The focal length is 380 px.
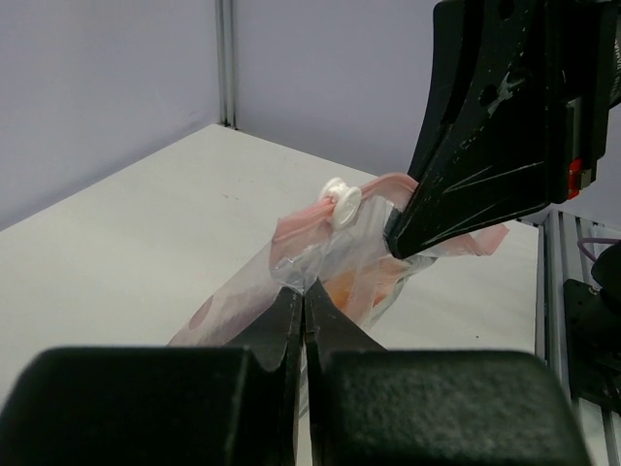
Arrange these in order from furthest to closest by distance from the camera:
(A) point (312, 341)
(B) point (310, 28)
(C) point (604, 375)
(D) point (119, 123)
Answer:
(B) point (310, 28) → (D) point (119, 123) → (C) point (604, 375) → (A) point (312, 341)

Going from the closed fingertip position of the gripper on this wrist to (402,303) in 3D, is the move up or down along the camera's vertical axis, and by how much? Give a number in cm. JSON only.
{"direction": "down", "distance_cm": 6.8}

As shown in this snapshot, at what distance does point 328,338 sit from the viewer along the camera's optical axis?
8.5 cm

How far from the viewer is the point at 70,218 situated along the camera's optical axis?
1.829ft

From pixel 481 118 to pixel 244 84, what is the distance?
0.778m

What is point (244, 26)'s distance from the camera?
77.1 cm

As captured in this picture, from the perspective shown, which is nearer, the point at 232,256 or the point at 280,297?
the point at 280,297

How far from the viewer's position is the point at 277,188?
67.6 centimetres

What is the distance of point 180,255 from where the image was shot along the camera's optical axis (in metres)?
0.521

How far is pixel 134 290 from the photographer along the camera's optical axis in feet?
1.532

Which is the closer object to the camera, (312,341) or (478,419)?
(478,419)

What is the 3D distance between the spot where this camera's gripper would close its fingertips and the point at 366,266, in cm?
4.3

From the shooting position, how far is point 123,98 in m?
0.638

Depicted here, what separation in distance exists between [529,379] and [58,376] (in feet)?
0.132

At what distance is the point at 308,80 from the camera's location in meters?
0.774

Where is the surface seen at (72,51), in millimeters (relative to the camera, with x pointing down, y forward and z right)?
(-262, 532, -341)

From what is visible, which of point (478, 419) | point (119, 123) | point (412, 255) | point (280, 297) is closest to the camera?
point (478, 419)

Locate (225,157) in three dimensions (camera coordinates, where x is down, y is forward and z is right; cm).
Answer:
(-15.4, 74.1, -16.9)

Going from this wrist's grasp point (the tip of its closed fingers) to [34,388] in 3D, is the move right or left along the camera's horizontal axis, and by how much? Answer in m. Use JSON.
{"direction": "left", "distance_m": 0.021}

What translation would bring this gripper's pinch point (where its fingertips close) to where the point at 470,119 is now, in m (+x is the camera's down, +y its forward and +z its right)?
(-0.070, 0.015, 0.071)

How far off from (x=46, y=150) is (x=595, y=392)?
0.773 m

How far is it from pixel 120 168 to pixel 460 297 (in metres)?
0.613

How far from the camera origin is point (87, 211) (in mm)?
575

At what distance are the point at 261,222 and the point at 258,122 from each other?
1.249 ft

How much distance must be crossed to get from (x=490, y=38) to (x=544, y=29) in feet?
0.063

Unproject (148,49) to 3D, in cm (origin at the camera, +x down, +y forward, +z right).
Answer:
(-32.2, 64.4, -28.1)

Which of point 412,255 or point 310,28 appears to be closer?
point 412,255
